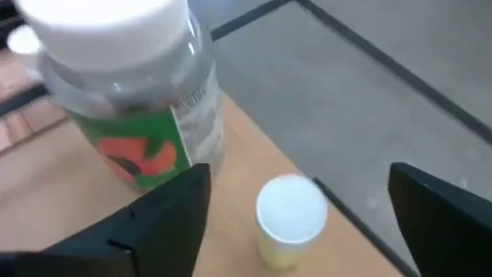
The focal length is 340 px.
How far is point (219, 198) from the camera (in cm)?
18.5
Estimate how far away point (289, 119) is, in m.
1.376
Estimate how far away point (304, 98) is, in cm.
143.9
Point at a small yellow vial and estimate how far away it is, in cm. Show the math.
Pixel: (289, 214)
Edge pixels: (256, 221), (326, 221)
Apparent size = 326 − 256 = 70 px
Real size ≈ 2.5 cm
Distance = focal length × real size / apparent size = 340 × 2.5 / 70 = 12.1 cm
